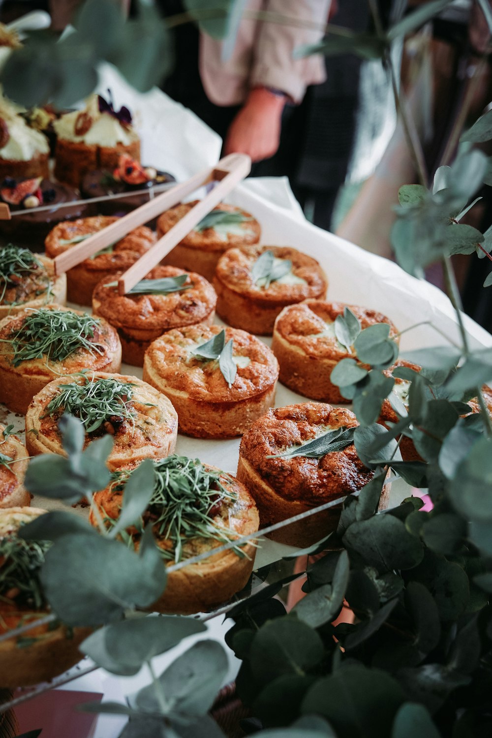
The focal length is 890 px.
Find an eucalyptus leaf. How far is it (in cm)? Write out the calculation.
Pixel: (98, 578)
Endpoints: (41, 577), (165, 580)
Size in the image = sqrt((165 - 41)**2 + (580 - 577)**2) = 124 px
Real size ~ 5.5 cm
Distance = focal length * real size / size in the image = 890 * 5.5 / 124 = 39.5 cm
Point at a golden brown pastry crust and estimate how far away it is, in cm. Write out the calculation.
Pixel: (212, 568)
Endpoints: (91, 522), (254, 559)
Size in the image = sqrt((254 - 91)**2 + (559 - 522)**2) = 167 px
Real size ~ 9.7 cm
Distance = focal length * real size / size in the image = 890 * 9.7 / 167 = 51.7 cm
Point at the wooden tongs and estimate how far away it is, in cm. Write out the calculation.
Pixel: (153, 209)
Endpoints: (55, 273), (250, 162)
Size in the image = sqrt((250 - 55)**2 + (273 - 162)**2) = 224 px
Real size ~ 21.0 cm
Distance = focal length * real size / size in the image = 890 * 21.0 / 224 = 83.4 cm
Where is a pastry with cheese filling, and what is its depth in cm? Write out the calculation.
Pixel: (192, 531)
Endpoints: (153, 463), (231, 596)
Size in the image = sqrt((231 - 153)**2 + (596 - 463)**2) = 154 px
Real size ~ 9.0 cm
Distance = focal length * real size / size in the image = 890 * 9.0 / 154 = 52.0 cm
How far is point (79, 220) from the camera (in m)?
0.865
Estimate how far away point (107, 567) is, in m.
0.394
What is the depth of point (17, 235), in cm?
84.3
